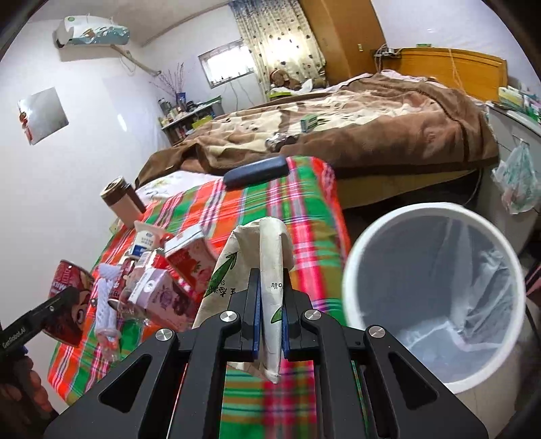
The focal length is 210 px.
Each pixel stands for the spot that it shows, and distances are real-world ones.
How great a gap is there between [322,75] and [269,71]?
2.120ft

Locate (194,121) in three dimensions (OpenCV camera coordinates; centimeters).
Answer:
(-84.5, -124.0, 220.1)

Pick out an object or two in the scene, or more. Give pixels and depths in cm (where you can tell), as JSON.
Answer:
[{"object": "white bin", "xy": [435, 293], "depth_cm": 23.3}, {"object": "plastic bag", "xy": [517, 179]}, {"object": "folded beige paper bag", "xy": [271, 257], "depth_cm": 10.2}]

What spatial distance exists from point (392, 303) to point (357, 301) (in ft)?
0.454

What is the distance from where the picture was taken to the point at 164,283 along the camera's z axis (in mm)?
189

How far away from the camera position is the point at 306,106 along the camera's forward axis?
3.876 feet

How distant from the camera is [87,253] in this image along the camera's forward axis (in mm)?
981

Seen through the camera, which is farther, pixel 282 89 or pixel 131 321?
pixel 282 89

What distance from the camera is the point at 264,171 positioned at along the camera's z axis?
1.337 ft

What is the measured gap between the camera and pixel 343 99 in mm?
1089

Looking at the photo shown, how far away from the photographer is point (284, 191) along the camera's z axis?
35.3cm

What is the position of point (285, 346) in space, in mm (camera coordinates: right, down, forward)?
(8, 44, 66)

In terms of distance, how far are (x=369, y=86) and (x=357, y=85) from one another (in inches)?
7.06

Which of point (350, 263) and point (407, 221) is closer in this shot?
point (350, 263)

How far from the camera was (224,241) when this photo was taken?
0.307m

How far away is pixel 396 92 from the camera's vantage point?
870 millimetres

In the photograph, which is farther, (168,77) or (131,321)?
(168,77)

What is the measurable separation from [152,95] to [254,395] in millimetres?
2845
